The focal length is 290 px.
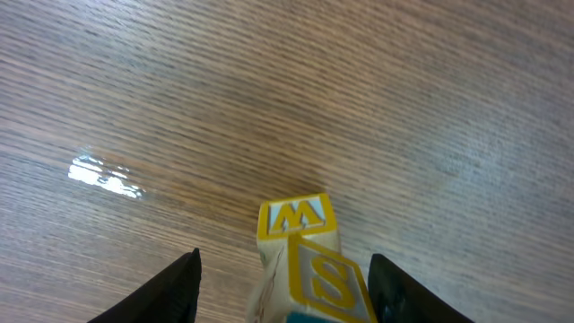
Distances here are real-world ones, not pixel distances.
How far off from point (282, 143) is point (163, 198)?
6.0cm

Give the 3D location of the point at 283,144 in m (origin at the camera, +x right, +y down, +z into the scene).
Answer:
(0.000, -0.007, 0.122)

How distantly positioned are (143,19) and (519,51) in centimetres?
14.1

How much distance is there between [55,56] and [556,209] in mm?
223

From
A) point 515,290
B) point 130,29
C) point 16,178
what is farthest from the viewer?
point 515,290

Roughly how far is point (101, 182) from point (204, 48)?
0.247ft

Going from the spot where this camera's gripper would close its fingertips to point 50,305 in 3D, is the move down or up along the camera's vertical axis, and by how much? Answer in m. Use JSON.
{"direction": "down", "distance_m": 0.043}

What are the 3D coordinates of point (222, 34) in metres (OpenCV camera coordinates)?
(-0.023, -0.047, 0.107)

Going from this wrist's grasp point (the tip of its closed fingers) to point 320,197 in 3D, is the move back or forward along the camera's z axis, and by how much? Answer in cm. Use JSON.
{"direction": "forward", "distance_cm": 2.7}

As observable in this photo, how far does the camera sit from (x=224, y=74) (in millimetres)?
112

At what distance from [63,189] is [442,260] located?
182 mm

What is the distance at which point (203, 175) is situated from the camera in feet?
0.416

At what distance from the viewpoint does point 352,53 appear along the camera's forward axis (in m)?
0.109

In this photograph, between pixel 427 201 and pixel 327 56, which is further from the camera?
pixel 427 201

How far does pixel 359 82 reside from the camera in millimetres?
113

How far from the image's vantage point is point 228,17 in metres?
0.105

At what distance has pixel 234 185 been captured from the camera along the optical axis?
0.128 metres

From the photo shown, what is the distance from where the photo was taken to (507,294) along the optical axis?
0.151 m

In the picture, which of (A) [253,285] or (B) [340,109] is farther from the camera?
(A) [253,285]

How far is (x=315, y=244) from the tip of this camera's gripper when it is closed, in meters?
0.014

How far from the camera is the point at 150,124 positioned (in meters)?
0.119

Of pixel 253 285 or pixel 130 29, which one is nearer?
pixel 130 29

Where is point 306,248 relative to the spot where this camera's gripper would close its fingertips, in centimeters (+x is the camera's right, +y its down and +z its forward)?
(0.7, -0.6, 0.2)

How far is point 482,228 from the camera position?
0.136 meters

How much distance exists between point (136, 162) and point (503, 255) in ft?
0.585

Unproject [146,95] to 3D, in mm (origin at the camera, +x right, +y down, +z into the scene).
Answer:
(-55, -26, 115)

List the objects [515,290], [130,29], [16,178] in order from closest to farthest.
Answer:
[130,29] < [16,178] < [515,290]
